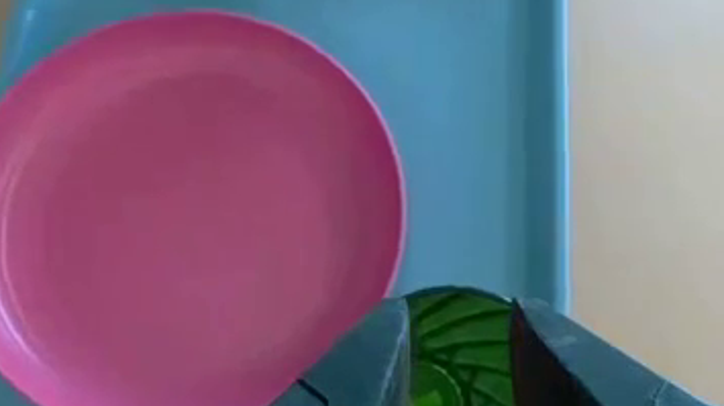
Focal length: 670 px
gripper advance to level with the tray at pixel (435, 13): 15.0 in
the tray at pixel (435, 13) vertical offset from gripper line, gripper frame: Up: 1.2 in
